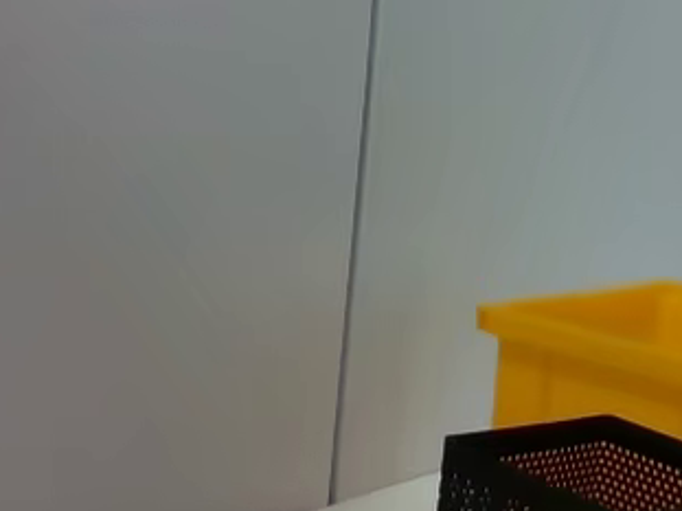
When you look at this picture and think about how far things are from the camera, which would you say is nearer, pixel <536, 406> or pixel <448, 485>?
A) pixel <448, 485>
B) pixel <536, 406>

A)

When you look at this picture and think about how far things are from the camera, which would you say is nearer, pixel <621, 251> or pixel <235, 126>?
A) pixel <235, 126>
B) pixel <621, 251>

A)

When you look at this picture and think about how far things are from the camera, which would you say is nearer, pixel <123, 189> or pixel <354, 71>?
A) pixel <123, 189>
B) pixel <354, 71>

A)

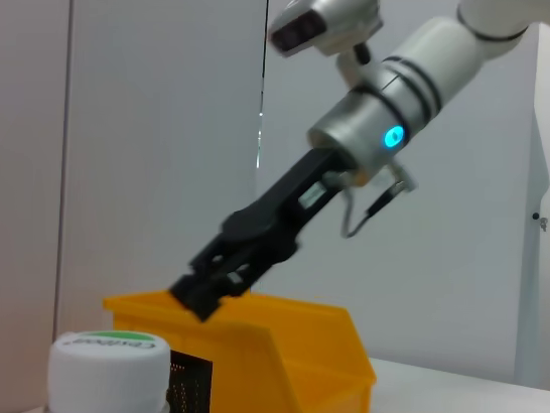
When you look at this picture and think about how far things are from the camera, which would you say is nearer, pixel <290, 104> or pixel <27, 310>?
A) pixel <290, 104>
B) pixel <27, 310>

B)

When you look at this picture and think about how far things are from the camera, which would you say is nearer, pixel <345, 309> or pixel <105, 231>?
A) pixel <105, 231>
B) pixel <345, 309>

B)

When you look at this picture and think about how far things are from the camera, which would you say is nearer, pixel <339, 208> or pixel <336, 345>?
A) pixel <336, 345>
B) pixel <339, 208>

A)

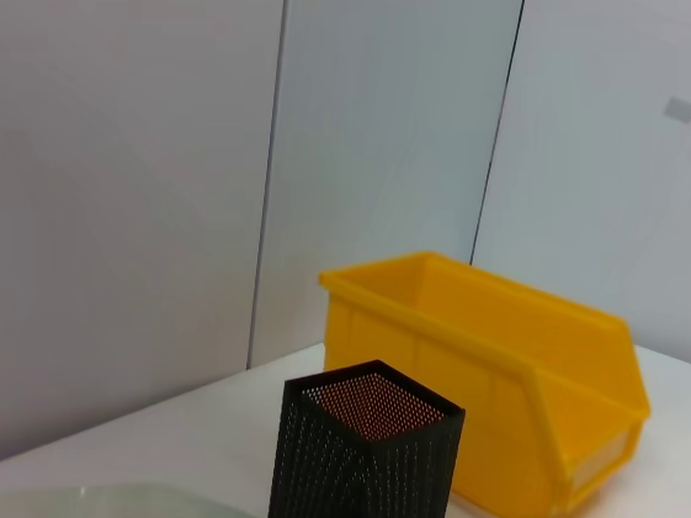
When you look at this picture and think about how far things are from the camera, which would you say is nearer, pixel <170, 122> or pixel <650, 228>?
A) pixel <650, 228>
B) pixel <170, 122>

B)

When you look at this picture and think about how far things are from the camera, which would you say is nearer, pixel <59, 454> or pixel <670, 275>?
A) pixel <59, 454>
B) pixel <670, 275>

A)

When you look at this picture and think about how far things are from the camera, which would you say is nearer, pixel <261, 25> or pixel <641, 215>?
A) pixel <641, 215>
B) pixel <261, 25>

B)

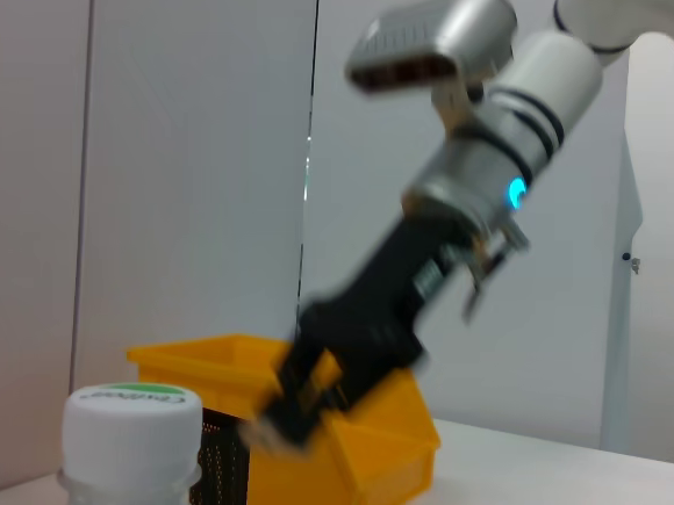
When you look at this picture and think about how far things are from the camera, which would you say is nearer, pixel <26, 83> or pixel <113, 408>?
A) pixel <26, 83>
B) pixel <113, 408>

B)

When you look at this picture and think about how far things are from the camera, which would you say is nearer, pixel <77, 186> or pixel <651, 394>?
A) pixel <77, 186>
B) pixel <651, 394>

A)

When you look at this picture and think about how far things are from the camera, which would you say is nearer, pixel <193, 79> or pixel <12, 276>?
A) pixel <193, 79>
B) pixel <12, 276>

B)

